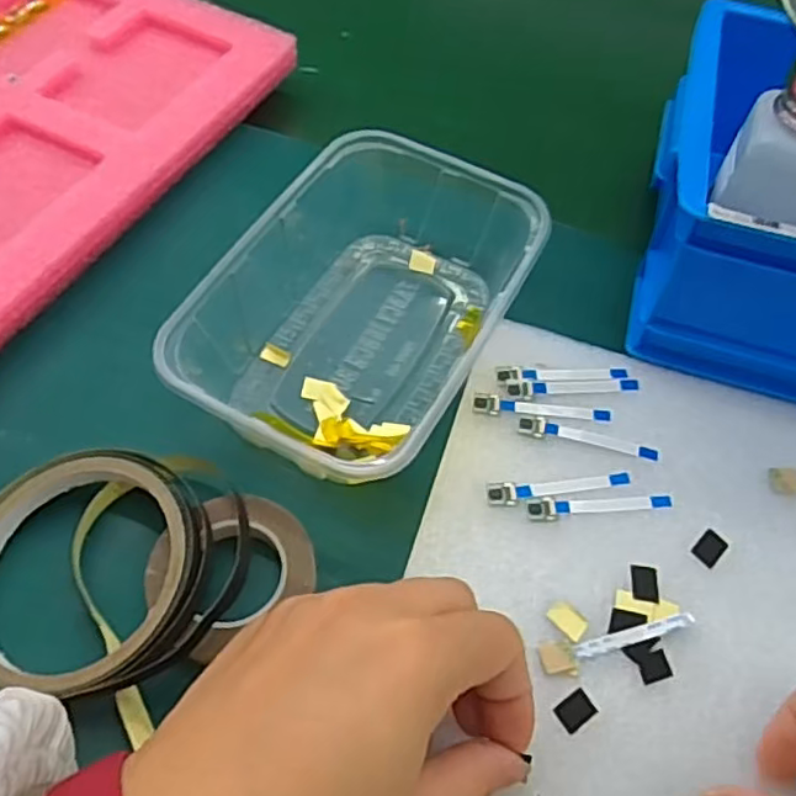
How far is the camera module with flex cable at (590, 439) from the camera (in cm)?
32.7
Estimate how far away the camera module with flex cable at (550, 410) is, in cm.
33.3
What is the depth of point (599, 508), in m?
0.31
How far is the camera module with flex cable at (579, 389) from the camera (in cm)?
34.0
